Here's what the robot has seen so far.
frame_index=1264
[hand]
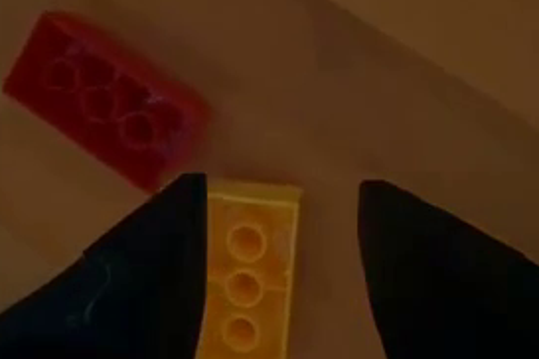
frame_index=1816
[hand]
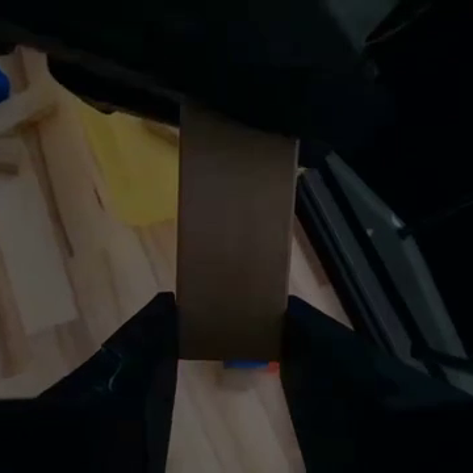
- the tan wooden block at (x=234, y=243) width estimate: 2.5 centimetres.
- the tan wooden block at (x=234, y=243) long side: 5.2 centimetres.
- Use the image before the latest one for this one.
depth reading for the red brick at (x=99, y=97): 21.8 centimetres.
